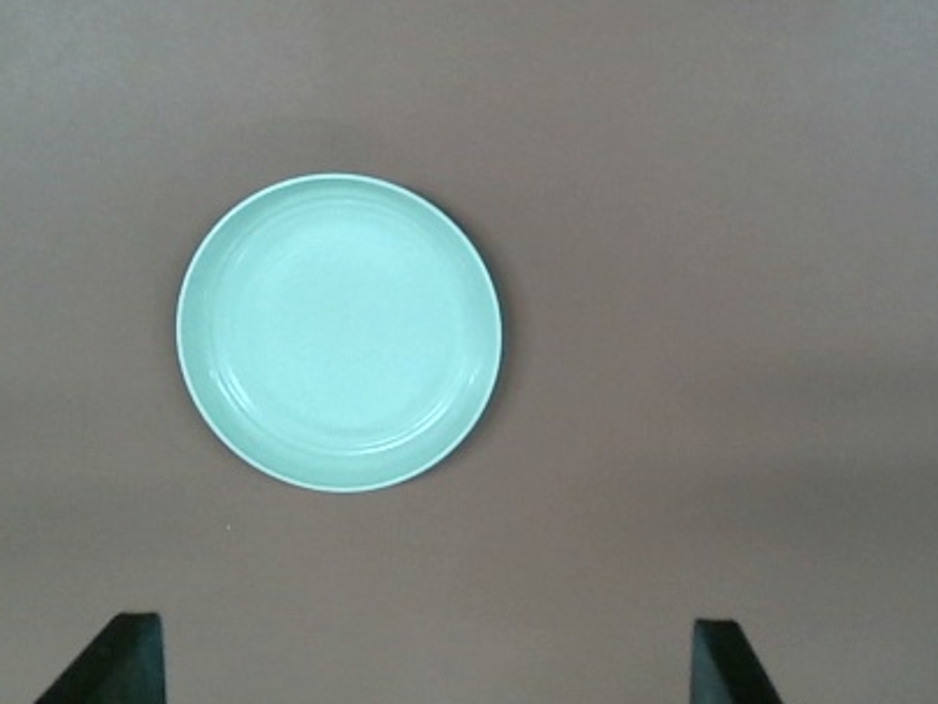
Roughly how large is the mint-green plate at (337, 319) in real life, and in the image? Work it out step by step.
Actual span ≈ 19.8 cm
Edge pixels: (177, 333), (500, 333)
Span in pixels = 500 − 177 = 323 px
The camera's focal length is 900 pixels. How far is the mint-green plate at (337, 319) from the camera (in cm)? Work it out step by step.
Distance = focal length × actual span ÷ span in pixels = 900 × 19.8 ÷ 323 = 55.2 cm
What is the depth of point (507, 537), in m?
0.597
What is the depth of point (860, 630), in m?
0.604
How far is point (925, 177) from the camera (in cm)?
55.6
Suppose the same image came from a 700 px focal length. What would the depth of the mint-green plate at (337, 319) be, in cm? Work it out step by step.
Distance = focal length × actual span ÷ span in pixels = 700 × 19.8 ÷ 323 = 42.9 cm
